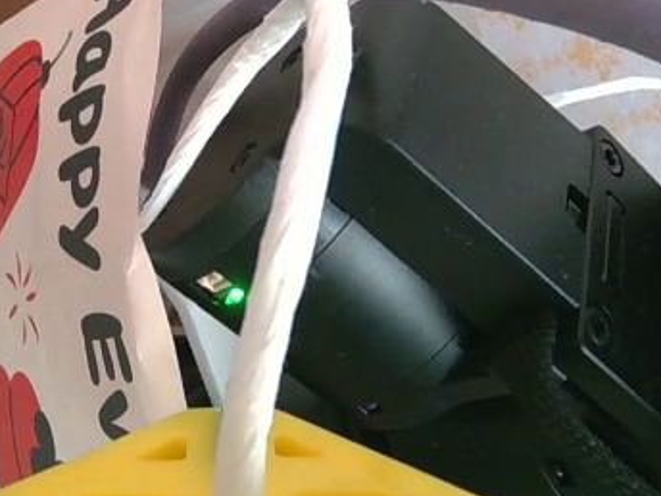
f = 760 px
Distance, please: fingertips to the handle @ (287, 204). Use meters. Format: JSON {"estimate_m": 0.04}
